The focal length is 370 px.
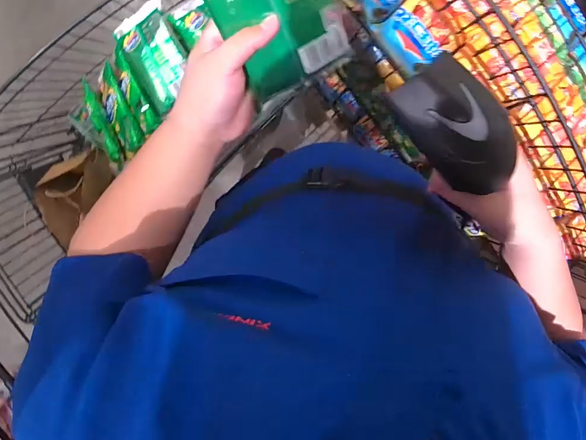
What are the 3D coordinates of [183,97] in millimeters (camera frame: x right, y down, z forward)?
(-87, -95, 268)

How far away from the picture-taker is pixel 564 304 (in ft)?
0.950

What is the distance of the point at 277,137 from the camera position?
4.366 ft

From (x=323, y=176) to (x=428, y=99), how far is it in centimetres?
13.5

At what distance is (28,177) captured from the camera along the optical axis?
2.209 feet

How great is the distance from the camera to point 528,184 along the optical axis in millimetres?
267

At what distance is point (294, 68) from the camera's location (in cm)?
29.1

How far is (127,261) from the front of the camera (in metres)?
0.261

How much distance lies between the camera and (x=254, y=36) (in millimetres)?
243

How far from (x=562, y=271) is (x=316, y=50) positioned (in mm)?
313

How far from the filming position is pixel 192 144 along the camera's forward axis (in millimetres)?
281

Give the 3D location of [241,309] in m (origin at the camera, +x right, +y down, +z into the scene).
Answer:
(-0.028, 0.048, 0.192)

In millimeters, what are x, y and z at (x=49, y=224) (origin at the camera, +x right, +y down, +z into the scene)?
(-536, 22, 677)

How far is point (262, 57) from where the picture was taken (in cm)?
27.4
